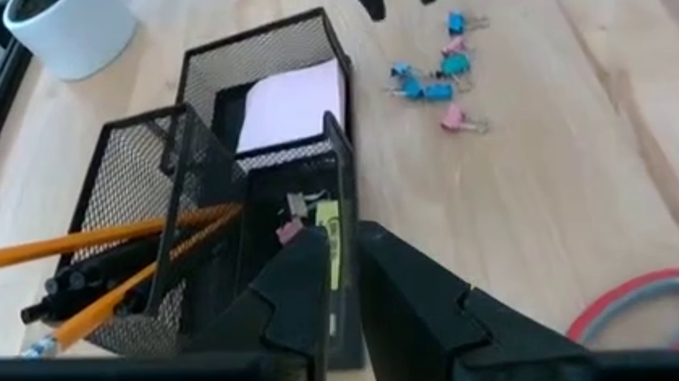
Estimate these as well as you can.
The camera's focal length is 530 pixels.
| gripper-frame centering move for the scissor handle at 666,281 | 14.2 cm to the right, 6.7 cm down |
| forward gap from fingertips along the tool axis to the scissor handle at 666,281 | 8.2 cm |
